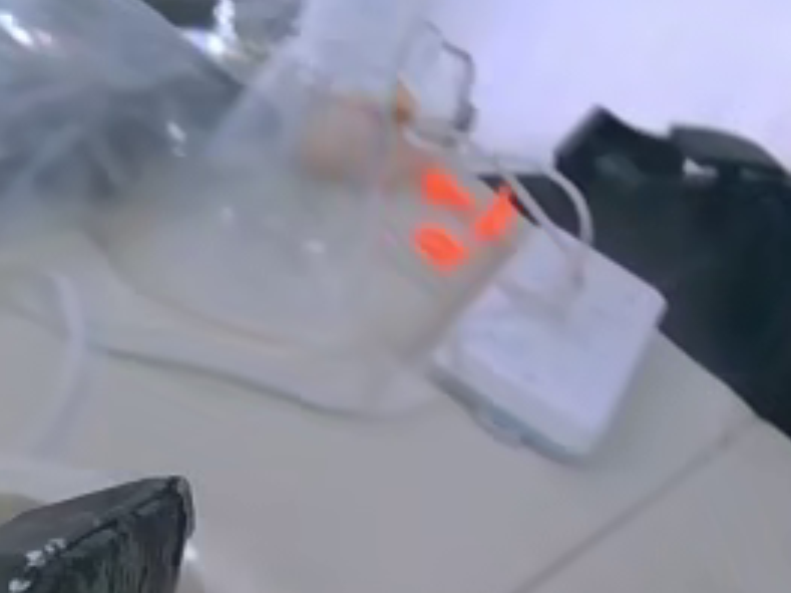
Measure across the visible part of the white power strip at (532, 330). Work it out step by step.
Actual size ≈ 8.5 cm
Opposite edges: (479, 299), (626, 387)
Size in the image = √((626 − 479)² + (387 − 299)²) = 171 px
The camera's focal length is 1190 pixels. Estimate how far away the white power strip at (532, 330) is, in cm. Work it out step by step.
Distance from the camera = focal length × actual size ÷ size in the image = 1190 × 8.5 ÷ 171 = 59.2 cm
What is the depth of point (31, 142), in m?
0.490
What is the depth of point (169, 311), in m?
0.495
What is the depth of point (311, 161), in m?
0.531
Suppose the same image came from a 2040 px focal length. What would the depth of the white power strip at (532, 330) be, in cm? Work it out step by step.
Distance from the camera = focal length × actual size ÷ size in the image = 2040 × 8.5 ÷ 171 = 101.4 cm
